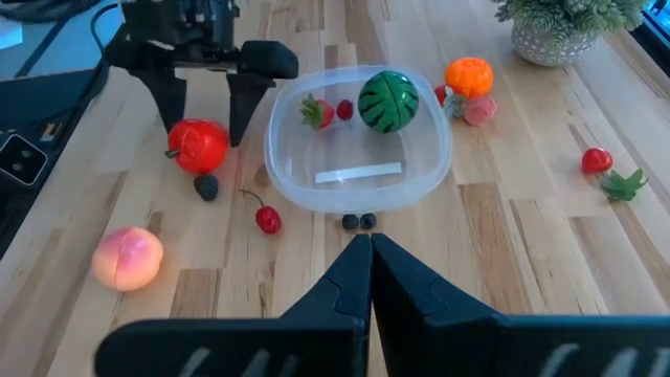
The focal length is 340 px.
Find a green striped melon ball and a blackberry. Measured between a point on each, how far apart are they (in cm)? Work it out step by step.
Green striped melon ball: at (389, 102), depth ≈ 33.2 cm
Blackberry: at (207, 187), depth ≈ 34.1 cm
Offset in the image plane ≈ 20.0 cm
Depth offset = 34.1 - 33.2 = 0.9 cm
Total distance = √(offset in the image plane² + depth offset²) = √(20.0² + 0.9²) = 20.0 cm
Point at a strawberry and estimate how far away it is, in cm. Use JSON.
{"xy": [313, 110], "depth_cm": 37.9}
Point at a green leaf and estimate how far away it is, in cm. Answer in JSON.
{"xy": [623, 186], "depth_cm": 31.6}
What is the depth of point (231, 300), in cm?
28.7
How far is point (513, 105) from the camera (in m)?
0.398
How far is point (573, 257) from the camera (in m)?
0.289
